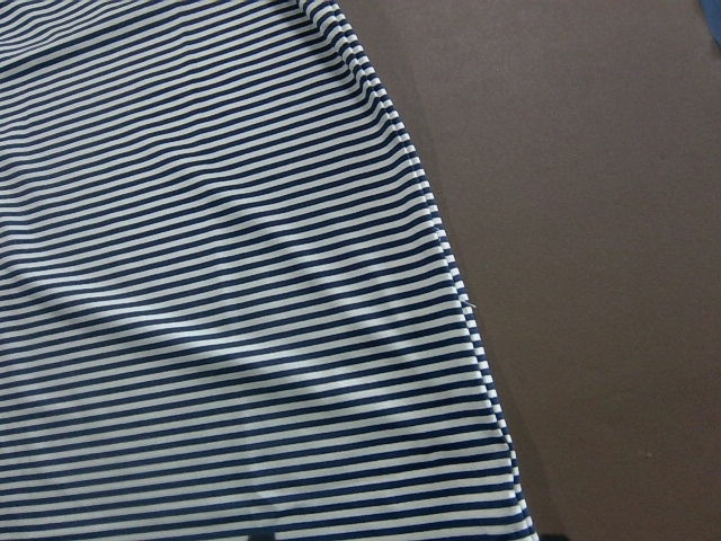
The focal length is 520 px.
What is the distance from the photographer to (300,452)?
244 millimetres

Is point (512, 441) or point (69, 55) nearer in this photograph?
point (512, 441)

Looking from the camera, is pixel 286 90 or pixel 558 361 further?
pixel 286 90

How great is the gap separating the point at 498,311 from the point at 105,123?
24.6 cm

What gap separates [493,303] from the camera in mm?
239

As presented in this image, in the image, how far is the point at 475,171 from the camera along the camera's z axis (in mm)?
252

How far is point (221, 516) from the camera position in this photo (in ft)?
0.811

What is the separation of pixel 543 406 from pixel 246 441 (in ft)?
0.456

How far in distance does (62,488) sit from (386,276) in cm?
20.0

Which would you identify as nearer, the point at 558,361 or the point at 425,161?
the point at 558,361

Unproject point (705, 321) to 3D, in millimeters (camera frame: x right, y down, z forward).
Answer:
(144, 22, 218)

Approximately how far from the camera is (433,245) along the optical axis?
24.3 cm

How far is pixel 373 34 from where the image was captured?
0.278 metres

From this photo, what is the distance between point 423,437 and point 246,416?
86mm

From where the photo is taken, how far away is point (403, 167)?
255mm

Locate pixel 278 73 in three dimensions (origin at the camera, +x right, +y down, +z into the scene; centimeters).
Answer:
(-4.6, -10.7, 28.6)

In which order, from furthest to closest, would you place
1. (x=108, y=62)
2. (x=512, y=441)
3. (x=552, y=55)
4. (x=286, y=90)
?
(x=108, y=62) → (x=286, y=90) → (x=552, y=55) → (x=512, y=441)

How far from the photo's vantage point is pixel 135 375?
0.887ft

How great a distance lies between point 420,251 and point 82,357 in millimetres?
189

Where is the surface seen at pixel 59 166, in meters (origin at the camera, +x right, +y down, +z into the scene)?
(-0.178, -0.060, 0.306)

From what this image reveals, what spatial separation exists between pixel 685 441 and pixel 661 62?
169 millimetres

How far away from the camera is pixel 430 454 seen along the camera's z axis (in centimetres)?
23.0

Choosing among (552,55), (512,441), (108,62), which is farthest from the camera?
(108,62)
